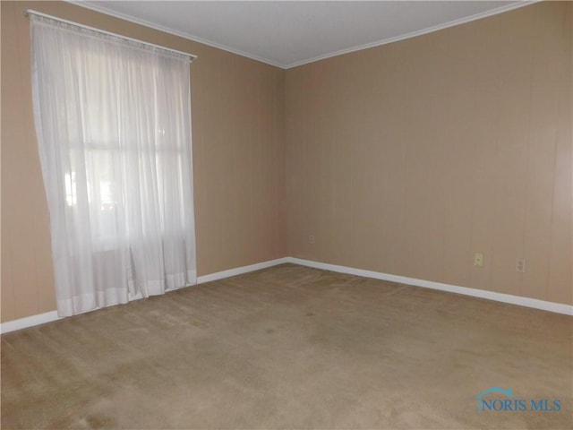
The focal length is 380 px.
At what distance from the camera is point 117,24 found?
3.64 meters

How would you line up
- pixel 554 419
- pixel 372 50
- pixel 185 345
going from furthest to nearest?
pixel 372 50 → pixel 185 345 → pixel 554 419

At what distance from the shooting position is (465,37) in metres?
3.82

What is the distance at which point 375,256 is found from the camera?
15.4 feet

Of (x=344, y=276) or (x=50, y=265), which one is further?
(x=344, y=276)

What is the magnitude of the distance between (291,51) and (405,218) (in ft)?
8.05

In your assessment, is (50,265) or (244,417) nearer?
(244,417)

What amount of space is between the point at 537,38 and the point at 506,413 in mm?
3176

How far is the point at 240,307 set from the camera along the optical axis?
145 inches

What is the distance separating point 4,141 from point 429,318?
3.80 metres

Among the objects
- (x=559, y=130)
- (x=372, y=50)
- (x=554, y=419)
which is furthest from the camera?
(x=372, y=50)

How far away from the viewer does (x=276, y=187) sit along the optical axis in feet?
17.8

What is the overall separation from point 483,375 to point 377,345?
2.35 ft

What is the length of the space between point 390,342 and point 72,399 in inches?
83.5

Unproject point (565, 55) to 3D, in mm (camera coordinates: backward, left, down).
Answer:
(-3311, -2409, -1380)

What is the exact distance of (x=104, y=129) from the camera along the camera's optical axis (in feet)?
11.6

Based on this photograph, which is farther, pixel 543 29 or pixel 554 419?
pixel 543 29

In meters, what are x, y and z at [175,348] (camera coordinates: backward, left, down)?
(-2.81, 0.82, 0.98)

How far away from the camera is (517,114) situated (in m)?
3.59

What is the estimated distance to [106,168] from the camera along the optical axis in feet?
11.7

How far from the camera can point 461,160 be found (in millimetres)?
3957

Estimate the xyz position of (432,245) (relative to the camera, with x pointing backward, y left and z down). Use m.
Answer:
(-4.21, -1.61, 0.34)

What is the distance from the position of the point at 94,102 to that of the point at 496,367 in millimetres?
3831
